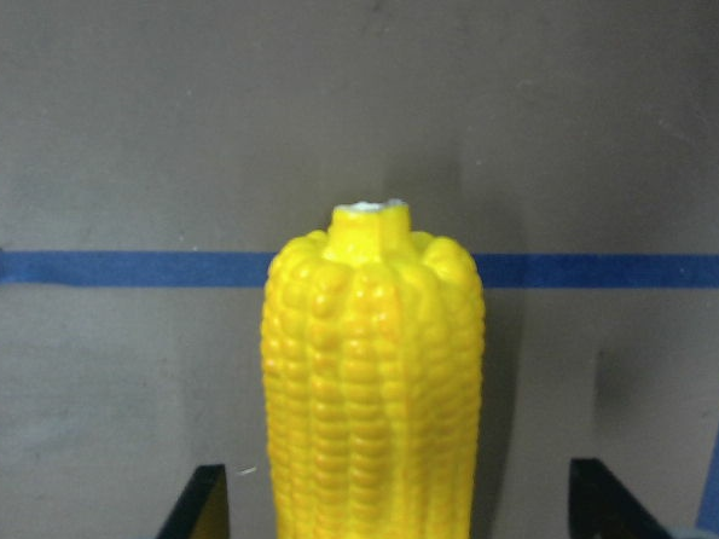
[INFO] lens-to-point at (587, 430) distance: 17.1 cm
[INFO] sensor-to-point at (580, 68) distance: 14.1 cm
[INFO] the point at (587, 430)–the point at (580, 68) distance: 10.5 cm
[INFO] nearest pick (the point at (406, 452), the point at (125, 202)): the point at (406, 452)
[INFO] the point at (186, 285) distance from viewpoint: 15.2 cm
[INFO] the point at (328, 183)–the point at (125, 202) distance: 5.3 cm
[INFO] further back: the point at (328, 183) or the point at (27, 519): the point at (27, 519)
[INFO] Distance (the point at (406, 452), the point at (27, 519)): 13.1 cm
